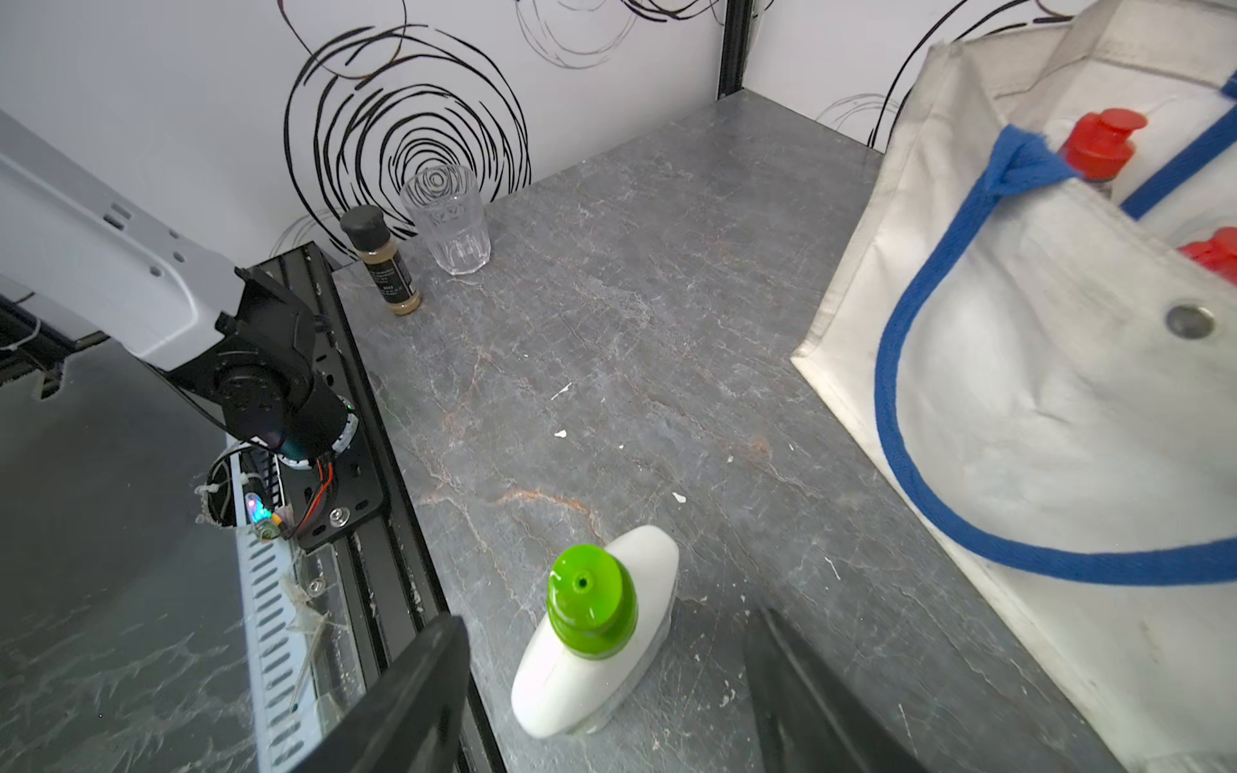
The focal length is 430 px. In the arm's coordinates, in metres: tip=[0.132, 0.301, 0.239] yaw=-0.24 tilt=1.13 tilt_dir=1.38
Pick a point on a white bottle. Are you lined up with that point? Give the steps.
White bottle: at (603, 668)
Where the gripper would land, going straight down: (631, 680)
Offset right in the picture ≈ -0.010 m
Offset up in the picture ≈ 0.002 m
Picture right, in the arm's axes = (cos(yaw), sin(yaw)) = (cos(-0.24), sin(-0.24)) = (0.971, -0.238)
Picture up, in the arm's axes = (-sin(yaw), cos(yaw)) = (0.238, 0.971)
Move = offset right × picture right + offset up × picture up = -0.010 × (0.971, -0.238) + 0.002 × (0.238, 0.971) = (-0.009, 0.004) m
Target = tip + move = (0.132, 0.301) + (-0.009, 0.004) = (0.123, 0.305) m
Length of the move = √((-0.009)² + 0.004²) = 0.010 m
Lined up (within 0.02 m)? 0.010 < 0.02, so yes
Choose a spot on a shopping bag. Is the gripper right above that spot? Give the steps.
Shopping bag: at (1038, 414)
Where the gripper would land, going straight down: (631, 680)
Offset right in the picture ≈ 0.201 m
Offset up in the picture ≈ 0.102 m
Picture right, in the arm's axes = (cos(yaw), sin(yaw)) = (cos(-0.24), sin(-0.24)) = (0.971, -0.238)
Picture up, in the arm's axes = (-sin(yaw), cos(yaw)) = (0.238, 0.971)
Move = offset right × picture right + offset up × picture up = 0.201 × (0.971, -0.238) + 0.102 × (0.238, 0.971) = (0.219, 0.051) m
Target = tip + move = (0.132, 0.301) + (0.219, 0.051) = (0.351, 0.352) m
Length of the move = √(0.219² + 0.051²) = 0.225 m
Lined up (within 0.02 m)? 0.225 ≥ 0.02, so no
